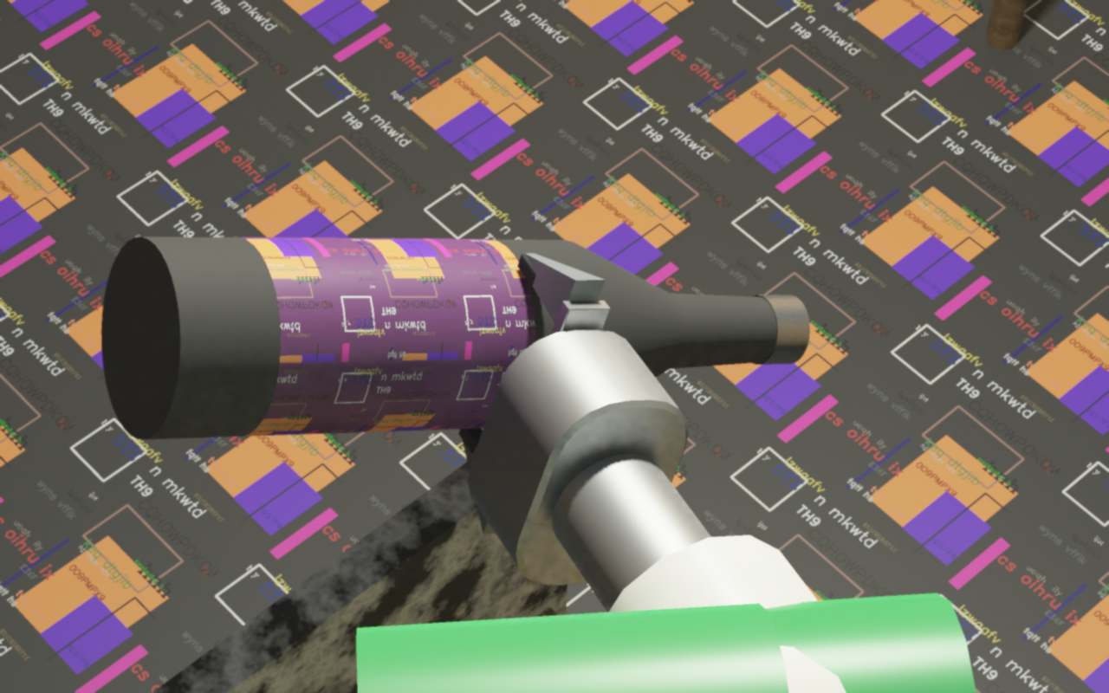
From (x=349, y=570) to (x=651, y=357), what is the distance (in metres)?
0.150

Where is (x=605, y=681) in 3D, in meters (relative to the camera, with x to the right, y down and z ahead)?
(0.013, 0.088, 0.704)

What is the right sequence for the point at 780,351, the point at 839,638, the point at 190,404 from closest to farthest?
the point at 839,638
the point at 190,404
the point at 780,351

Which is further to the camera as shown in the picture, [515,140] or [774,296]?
[515,140]

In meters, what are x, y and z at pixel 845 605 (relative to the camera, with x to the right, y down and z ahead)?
(0.098, 0.088, 0.912)

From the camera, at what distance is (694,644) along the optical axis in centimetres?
71.6

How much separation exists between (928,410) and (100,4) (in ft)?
2.677

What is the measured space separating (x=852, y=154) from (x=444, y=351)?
50.54 inches

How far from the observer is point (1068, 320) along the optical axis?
216.7 centimetres

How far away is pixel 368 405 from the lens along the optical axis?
3.368ft

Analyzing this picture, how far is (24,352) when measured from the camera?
2132mm

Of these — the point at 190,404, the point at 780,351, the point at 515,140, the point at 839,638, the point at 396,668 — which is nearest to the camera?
the point at 396,668

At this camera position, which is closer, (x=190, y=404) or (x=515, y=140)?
(x=190, y=404)

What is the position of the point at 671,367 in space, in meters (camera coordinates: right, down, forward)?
(0.049, 0.009, 1.123)

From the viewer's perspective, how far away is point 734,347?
1.133 m

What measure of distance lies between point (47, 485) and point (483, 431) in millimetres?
1091

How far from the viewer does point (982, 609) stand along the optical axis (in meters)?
2.001

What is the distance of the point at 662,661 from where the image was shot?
27.93 inches

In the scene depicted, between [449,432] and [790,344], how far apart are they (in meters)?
0.964

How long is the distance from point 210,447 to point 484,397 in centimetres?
105.7

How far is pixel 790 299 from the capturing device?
1155 mm

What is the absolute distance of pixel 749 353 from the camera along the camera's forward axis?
1.140m
